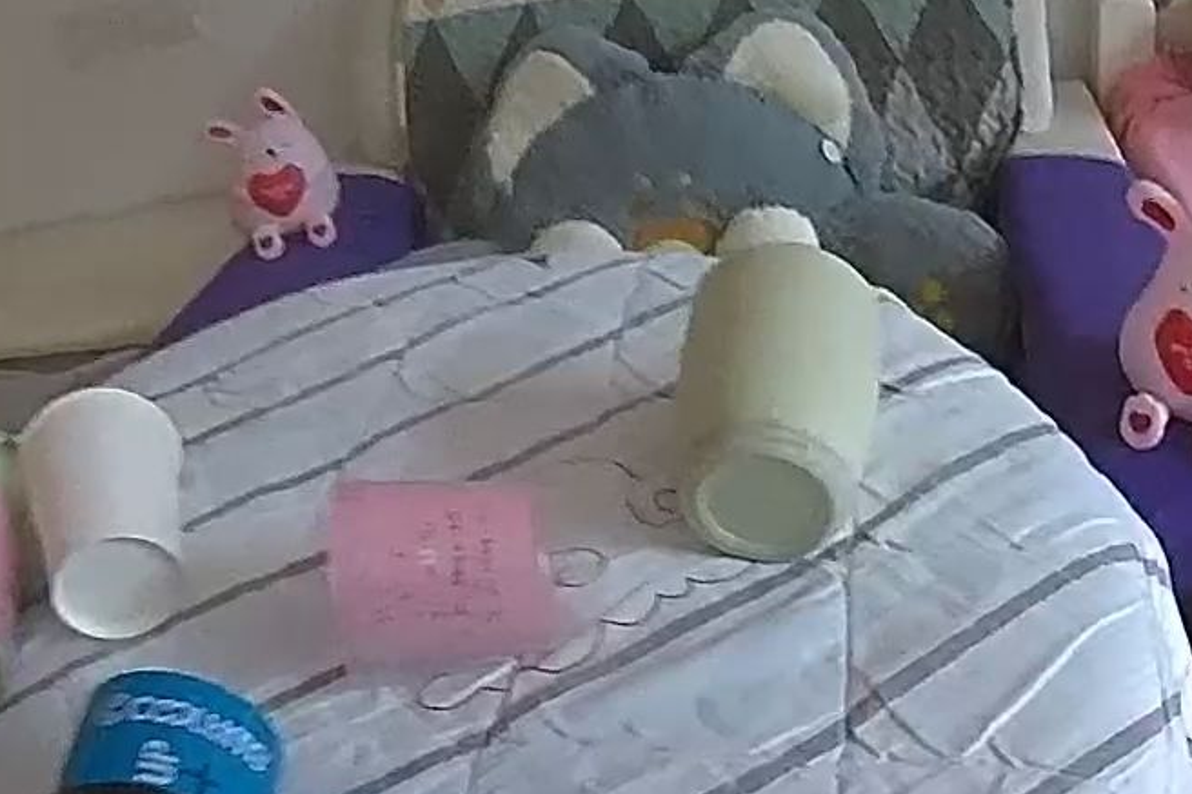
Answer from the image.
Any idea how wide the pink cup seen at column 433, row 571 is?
67 mm

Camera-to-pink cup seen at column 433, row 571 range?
339 mm

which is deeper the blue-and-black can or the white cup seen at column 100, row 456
the white cup

